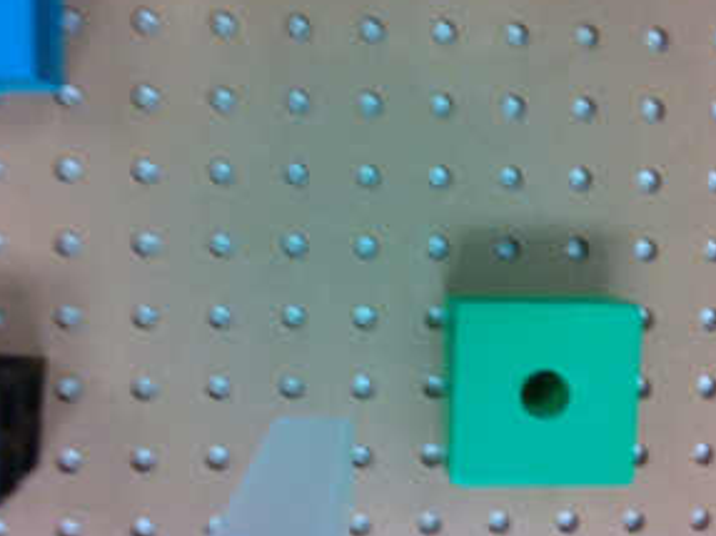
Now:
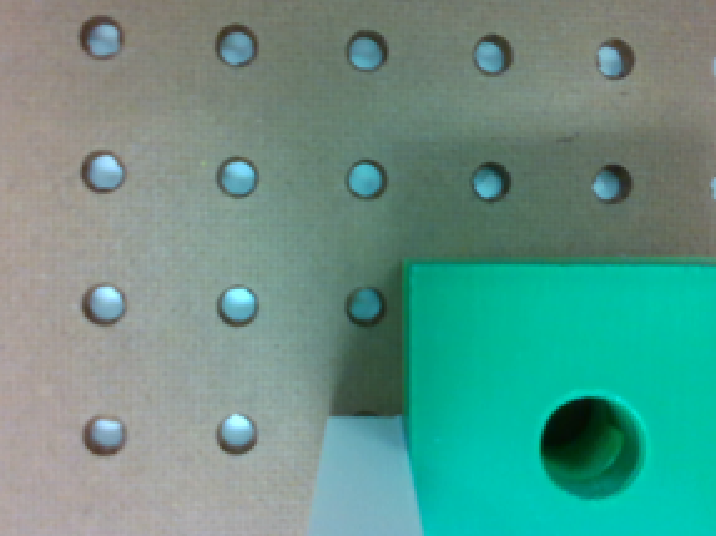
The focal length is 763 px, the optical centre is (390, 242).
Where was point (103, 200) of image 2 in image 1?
[294, 260]
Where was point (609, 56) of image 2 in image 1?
[578, 175]
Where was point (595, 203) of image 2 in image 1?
[568, 261]
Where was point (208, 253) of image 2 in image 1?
[349, 289]
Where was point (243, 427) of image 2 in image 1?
[365, 384]
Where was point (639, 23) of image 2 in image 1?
[596, 158]
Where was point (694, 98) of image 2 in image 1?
[628, 201]
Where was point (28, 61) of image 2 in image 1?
[255, 185]
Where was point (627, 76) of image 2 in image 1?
[588, 189]
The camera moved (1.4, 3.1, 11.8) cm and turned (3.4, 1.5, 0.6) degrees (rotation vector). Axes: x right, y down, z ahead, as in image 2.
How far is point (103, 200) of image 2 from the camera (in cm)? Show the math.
Match in image 1: (294, 260)
Lens distortion: small
Without the rotation = (294, 260) rotated by (-3.4, -1.5, -0.6) degrees = (274, 307)
Disparity in x = 274 - 103 = 171 px
Pixels from centre = 274 - 390 = -116 px
Depth = (focal length * move right - pixels from centre * move ahead) / disparity = (763 * 1.4 - (-116) * 11.8) / 171 = (1068.2 - (-1368.8)) / 171 = 2437 / 171 = 14.3 cm
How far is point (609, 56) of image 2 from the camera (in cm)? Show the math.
Match in image 1: (578, 175)
Lens distortion: small
Without the rotation = (578, 175) rotated by (-3.4, -1.5, -0.6) degrees = (556, 219)
Disparity in y = 219 - 56 = 163 px
Pixels from centre = 219 - 242 = -23 px
Depth = (focal length * move down - pixels from centre * move ahead) / disparity = (763 * 3.1 - (-23) * 11.8) / 163 = (2365.3 - (-271.4)) / 163 = 2636.7 / 163 = 16.2 cm
